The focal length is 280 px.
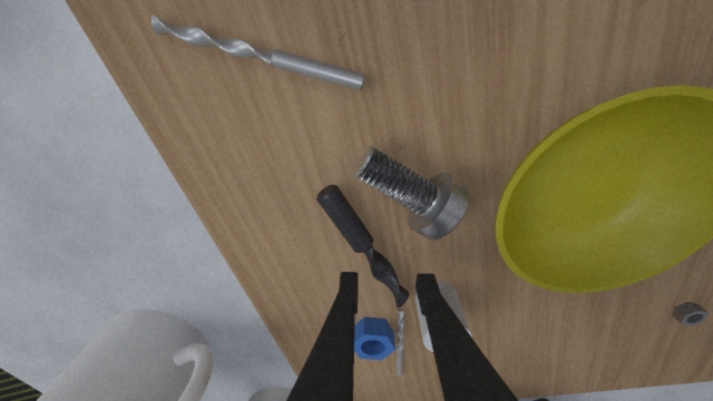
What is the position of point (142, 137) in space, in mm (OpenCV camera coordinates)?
(-103, -30, 137)

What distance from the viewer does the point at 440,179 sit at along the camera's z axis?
0.427ft

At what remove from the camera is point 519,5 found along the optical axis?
0.11m

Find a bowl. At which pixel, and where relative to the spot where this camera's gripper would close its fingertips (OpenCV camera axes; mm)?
(613, 193), offset (108, -45, -11)

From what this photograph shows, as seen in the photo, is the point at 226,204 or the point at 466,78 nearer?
the point at 466,78

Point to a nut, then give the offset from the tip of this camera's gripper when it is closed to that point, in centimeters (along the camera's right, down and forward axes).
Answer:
(373, 331), offset (-0.5, 4.3, 3.5)

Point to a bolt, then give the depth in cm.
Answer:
(417, 193), 12.1 cm

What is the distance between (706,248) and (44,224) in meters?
0.37

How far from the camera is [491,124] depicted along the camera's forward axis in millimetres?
127

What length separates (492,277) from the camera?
171 millimetres

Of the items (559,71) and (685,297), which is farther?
(685,297)

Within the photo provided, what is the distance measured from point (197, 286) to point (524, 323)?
218 mm

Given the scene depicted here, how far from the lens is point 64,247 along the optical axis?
173 mm

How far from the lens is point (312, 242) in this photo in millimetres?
163

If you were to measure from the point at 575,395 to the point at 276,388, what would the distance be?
0.25 meters

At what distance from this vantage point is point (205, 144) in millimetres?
136

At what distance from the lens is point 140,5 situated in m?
0.11

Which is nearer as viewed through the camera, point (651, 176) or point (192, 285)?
point (651, 176)

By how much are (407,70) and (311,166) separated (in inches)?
2.41

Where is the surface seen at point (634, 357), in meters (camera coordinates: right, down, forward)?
(0.199, 0.112, 0.203)
